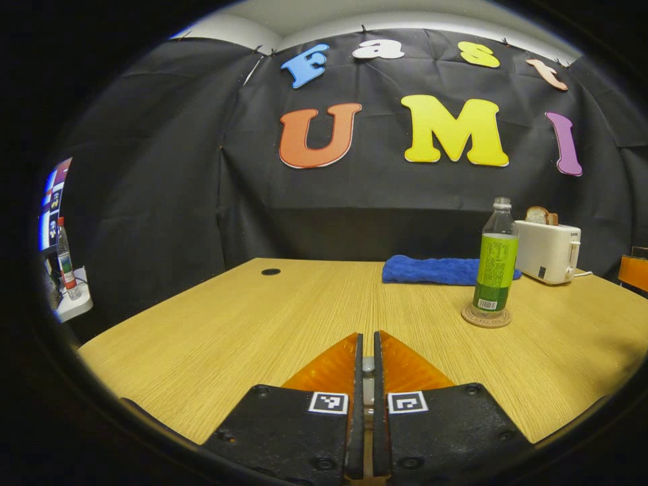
For the point at <360, 104> and the point at <214, 206>, which is farther from the camera?
point at <214, 206>
What depth would a depth sensor at the camera report for the point at <373, 217> (meters)? No need to be exact.
0.60
I want to know how far the point at <468, 295> is from the camera. Use meters. No need to be exact.
0.33
Does the point at <266, 397> lie beyond 0.15 m of the camera?
No
In the actual world, the point at <266, 397> is how far from the point at <468, 295> (meters)? No need to be exact.
0.40
Please report the distance between the lens and the point at <379, 241>. Use meters. No need to be exact.
0.62
